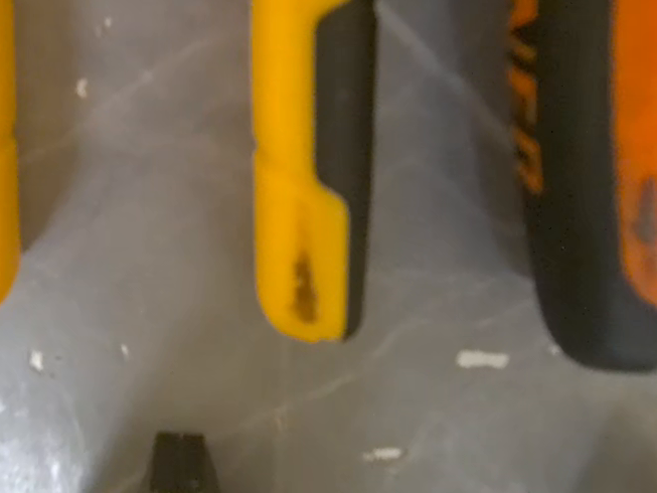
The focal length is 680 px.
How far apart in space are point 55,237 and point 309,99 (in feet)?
0.12

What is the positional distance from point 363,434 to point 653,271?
0.04m

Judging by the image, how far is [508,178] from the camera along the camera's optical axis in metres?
0.09

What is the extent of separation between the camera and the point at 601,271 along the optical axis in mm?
75

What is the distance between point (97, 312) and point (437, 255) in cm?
4.3

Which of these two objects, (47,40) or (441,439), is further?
(441,439)

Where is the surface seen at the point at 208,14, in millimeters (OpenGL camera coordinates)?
(-14, 25, -76)

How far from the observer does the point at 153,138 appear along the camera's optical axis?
0.260 feet

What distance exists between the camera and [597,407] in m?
0.10

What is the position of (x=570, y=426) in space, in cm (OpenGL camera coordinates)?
(2.9, -2.1, -10.0)

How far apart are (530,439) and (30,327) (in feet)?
0.22

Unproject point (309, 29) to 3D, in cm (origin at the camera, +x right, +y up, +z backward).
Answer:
(-0.2, 1.9, -6.3)

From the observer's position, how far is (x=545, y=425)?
0.324 feet

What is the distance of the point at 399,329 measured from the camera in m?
0.09

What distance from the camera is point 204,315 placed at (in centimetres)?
8.7

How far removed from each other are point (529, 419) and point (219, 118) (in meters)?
0.05

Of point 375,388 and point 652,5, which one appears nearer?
point 652,5

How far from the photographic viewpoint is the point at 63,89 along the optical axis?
0.07 meters

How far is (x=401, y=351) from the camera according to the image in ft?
0.30

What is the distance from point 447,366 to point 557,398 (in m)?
0.01
